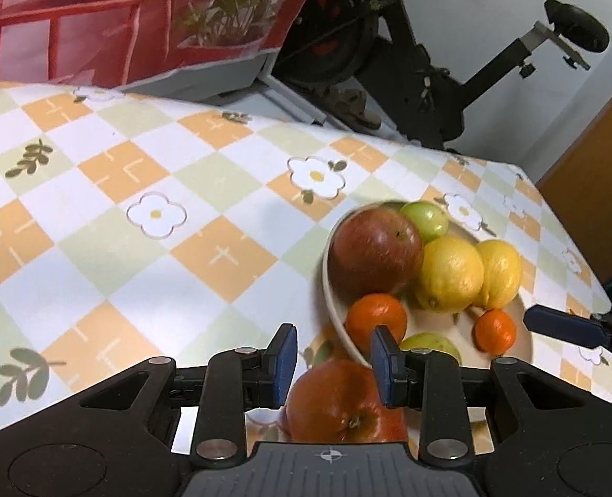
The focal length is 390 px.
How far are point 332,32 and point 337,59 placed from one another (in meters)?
0.102

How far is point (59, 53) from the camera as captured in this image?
1.850 feet

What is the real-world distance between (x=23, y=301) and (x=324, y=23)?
1.240m

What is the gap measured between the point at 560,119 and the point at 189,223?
1.385 m

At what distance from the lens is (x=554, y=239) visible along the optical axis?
472mm

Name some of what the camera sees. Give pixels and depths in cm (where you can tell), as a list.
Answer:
- plate (444,321)
- apple (373,257): 24.3 cm
- red-orange fruit (348,403): 17.0 cm
- exercise bike (392,60): 112.0 cm

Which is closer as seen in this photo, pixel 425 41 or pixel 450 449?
pixel 450 449

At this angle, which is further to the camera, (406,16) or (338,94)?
(338,94)

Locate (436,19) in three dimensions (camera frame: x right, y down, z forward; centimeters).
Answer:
(45.9, -83.1, 118.2)

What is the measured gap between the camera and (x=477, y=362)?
28.3 cm

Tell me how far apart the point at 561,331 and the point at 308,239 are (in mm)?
197

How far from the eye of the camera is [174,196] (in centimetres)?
28.2

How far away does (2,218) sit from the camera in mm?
210

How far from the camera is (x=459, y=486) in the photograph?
49 millimetres

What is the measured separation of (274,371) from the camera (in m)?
0.110

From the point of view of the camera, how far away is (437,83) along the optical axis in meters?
0.903

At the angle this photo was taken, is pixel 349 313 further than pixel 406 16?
No

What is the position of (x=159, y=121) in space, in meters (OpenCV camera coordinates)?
(-0.136, -0.115, 0.329)
